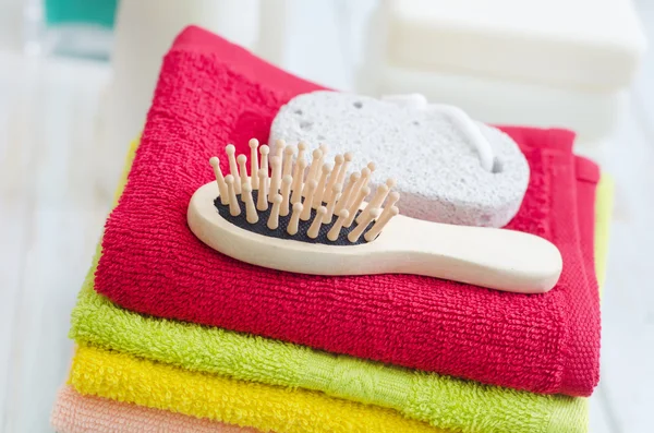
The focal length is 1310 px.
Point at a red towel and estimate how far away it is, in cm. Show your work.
Position in the image: (340, 307)
Endpoints: (131, 171), (597, 341)
Size in the image = √((597 − 131)² + (341 − 171)²) = 496 px
Actual size ≈ 21.9 cm
Depth = focal length × actual size / size in the image = 1310 × 21.9 / 496 = 57.8 cm
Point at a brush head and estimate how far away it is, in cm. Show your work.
Position in the image: (303, 199)
Endpoints: (218, 190), (392, 205)
Size in the image = √((392 − 218)² + (205 − 190)²) = 175 px
Actual size ≈ 7.7 cm
Depth = focal length × actual size / size in the image = 1310 × 7.7 / 175 = 57.6 cm
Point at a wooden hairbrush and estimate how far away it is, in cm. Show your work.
Position in the image: (351, 227)
Endpoints: (194, 194), (560, 269)
Size in the image = √((560 − 194)² + (269 − 194)²) = 374 px
Actual size ≈ 16.4 cm
Depth = focal length × actual size / size in the image = 1310 × 16.4 / 374 = 57.4 cm
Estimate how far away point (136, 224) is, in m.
0.580
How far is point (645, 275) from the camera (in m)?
0.823
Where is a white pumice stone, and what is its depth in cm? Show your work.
Position in the image: (413, 154)
Endpoints: (285, 106), (522, 197)
Size in the image = √((522 − 285)² + (197 − 106)²) = 254 px
Actual size ≈ 12.3 cm
Depth = focal length × actual size / size in the image = 1310 × 12.3 / 254 = 63.4 cm
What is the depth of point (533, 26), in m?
0.836
